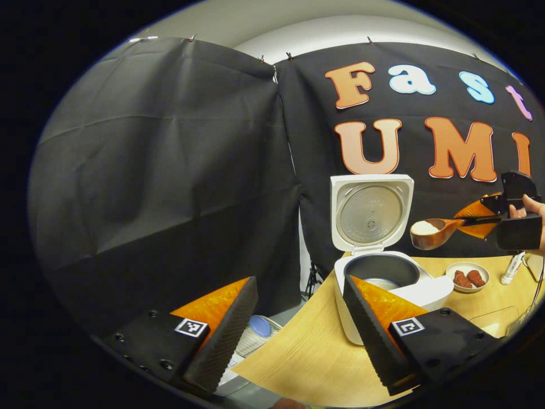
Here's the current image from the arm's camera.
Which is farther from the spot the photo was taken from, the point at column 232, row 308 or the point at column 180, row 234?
the point at column 180, row 234
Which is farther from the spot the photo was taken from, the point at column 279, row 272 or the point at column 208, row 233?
the point at column 279, row 272
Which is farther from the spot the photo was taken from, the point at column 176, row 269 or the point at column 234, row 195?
the point at column 234, row 195
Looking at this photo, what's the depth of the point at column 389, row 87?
~55.8cm
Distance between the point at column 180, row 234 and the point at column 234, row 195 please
~28.0cm
